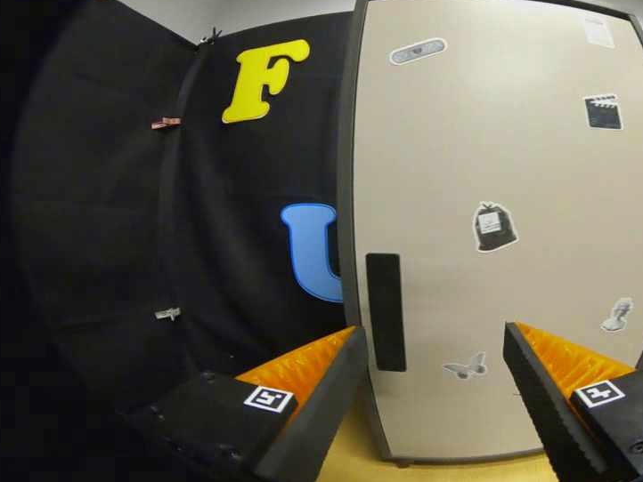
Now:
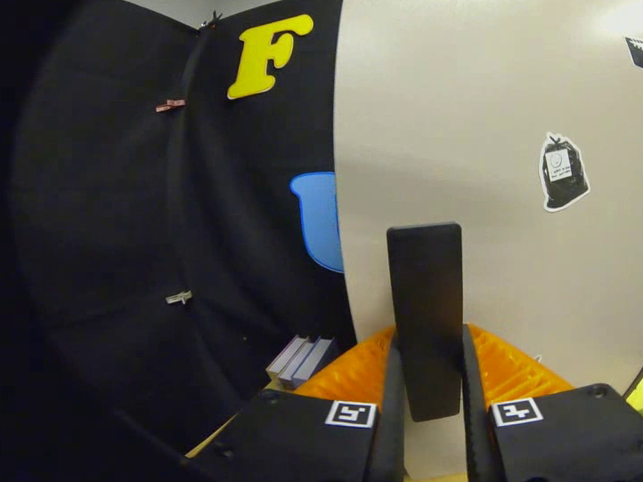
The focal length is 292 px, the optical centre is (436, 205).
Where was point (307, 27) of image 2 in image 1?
[303, 53]
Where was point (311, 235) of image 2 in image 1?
[300, 263]
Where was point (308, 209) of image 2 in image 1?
[298, 238]
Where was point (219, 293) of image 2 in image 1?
[207, 311]
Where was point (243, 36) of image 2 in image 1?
[240, 57]
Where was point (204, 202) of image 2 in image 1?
[195, 223]
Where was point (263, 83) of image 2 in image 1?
[257, 109]
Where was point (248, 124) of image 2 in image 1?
[240, 147]
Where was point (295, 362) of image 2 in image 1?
hidden
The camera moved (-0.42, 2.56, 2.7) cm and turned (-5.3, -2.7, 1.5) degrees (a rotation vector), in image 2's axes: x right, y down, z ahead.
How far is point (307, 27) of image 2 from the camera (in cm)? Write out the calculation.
Match in image 1: (303, 53)
Lens distortion: too large to triangulate
Depth ≈ 60.7 cm
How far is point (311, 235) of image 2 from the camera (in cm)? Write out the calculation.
Match in image 1: (300, 263)
Lens distortion: too large to triangulate
Depth ≈ 66.1 cm
